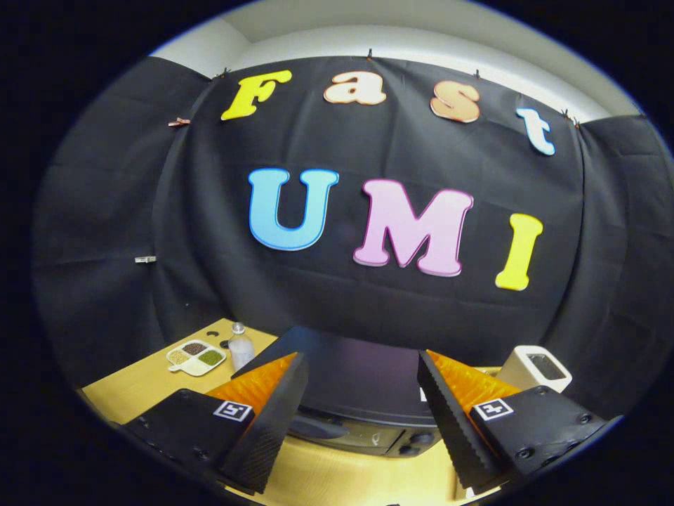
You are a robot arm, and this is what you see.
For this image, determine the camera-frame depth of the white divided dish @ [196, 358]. roughly 18.4 in
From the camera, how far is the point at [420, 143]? roughly 27.4 in
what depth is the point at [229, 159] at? roughly 33.2 in
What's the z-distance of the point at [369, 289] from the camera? roughly 31.1 in
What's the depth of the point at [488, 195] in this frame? roughly 26.3 in
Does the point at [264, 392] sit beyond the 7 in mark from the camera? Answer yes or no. no
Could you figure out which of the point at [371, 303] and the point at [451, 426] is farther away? the point at [371, 303]
